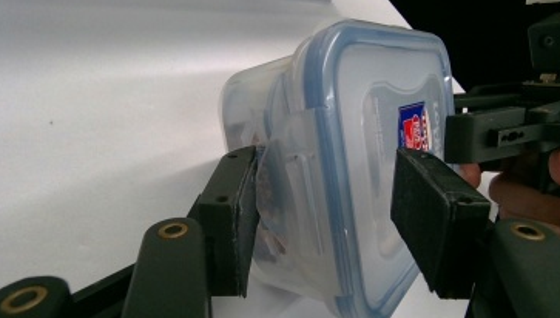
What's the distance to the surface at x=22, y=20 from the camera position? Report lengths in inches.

5.3 inches

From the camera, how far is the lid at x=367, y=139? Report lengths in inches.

4.2 inches

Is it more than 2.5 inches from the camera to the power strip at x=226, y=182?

no power strip in this image

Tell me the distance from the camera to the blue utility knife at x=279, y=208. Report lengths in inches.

no blue utility knife in view

